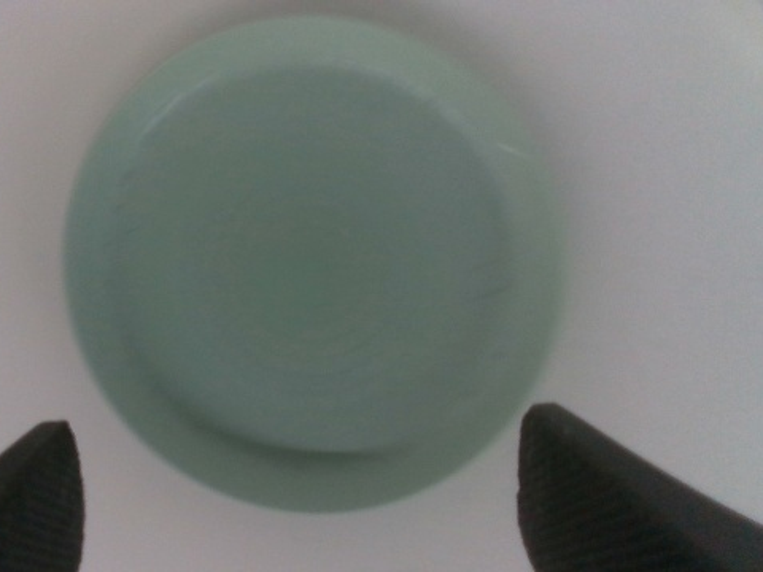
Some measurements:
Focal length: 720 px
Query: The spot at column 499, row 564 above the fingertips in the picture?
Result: No.
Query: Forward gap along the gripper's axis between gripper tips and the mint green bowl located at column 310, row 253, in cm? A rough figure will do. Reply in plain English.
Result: The axial distance from the jaws to the mint green bowl located at column 310, row 253 is 17 cm.
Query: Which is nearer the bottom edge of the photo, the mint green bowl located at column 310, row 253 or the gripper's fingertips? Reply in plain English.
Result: The gripper's fingertips are nearer the bottom of the photo than the mint green bowl located at column 310, row 253.
